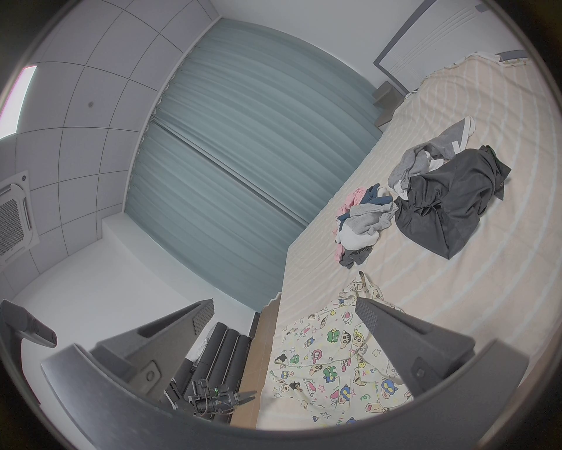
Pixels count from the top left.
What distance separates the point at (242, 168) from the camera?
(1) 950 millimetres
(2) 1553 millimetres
(2)
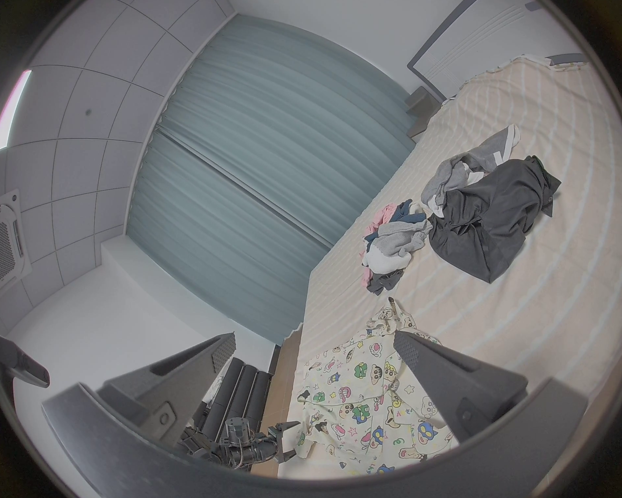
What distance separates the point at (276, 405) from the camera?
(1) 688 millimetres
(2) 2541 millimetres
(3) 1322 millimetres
(3)
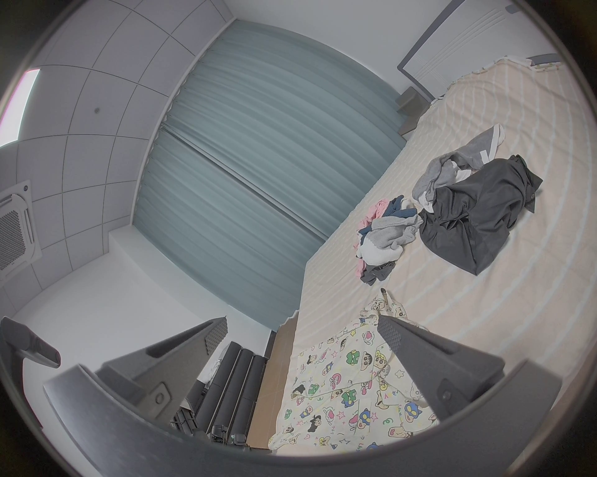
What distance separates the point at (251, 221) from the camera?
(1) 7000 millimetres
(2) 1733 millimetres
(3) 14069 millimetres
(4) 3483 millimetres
(2)
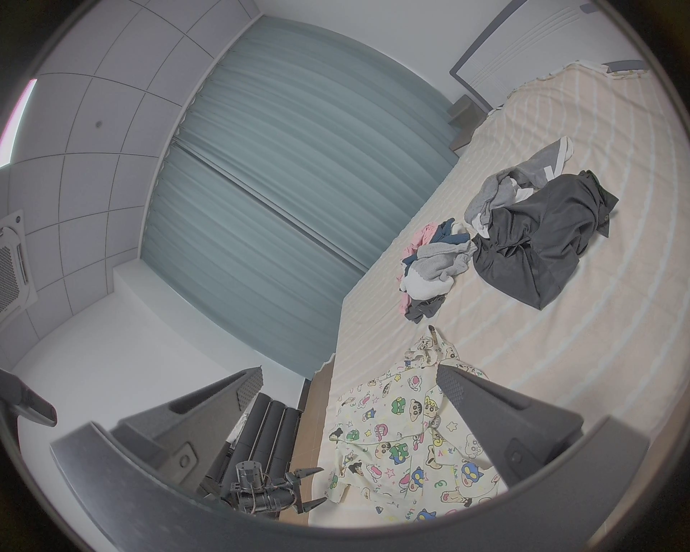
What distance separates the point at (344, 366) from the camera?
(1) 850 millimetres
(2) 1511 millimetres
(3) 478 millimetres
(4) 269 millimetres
(1)
